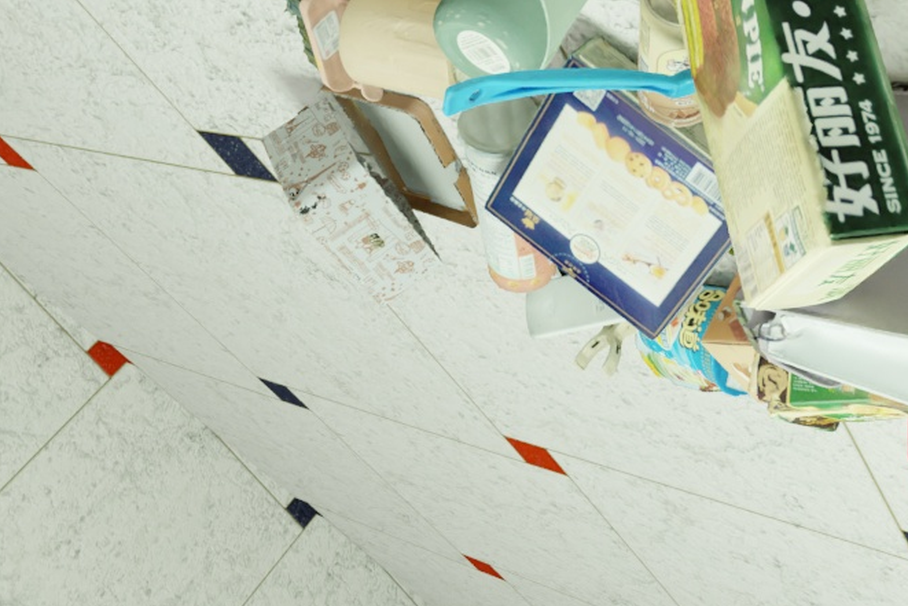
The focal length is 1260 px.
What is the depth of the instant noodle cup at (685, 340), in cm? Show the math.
Opposite edges: (636, 334), (748, 393)
Physical size across the line of sight ≈ 11.7 cm
Size in the image = √((748 − 636)² + (393 − 334)²) = 127 px
Depth = focal length × physical size / size in the image = 1260 × 11.7 / 127 = 116.1 cm
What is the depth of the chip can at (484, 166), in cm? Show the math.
Opposite edges: (498, 103), (515, 292)
Physical size across the line of sight ≈ 17.1 cm
Size in the image = √((515 − 498)² + (292 − 103)²) = 190 px
Depth = focal length × physical size / size in the image = 1260 × 17.1 / 190 = 113.4 cm
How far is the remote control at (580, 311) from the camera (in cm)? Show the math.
Opposite edges: (529, 334), (623, 318)
Physical size across the line of sight ≈ 9.3 cm
Size in the image = √((623 − 529)² + (334 − 318)²) = 95 px
Depth = focal length × physical size / size in the image = 1260 × 9.3 / 95 = 123.3 cm
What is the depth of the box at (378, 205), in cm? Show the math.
Opposite edges: (309, 101), (438, 261)
Physical size across the line of sight ≈ 20.1 cm
Size in the image = √((438 − 309)² + (261 − 101)²) = 206 px
Depth = focal length × physical size / size in the image = 1260 × 20.1 / 206 = 122.9 cm
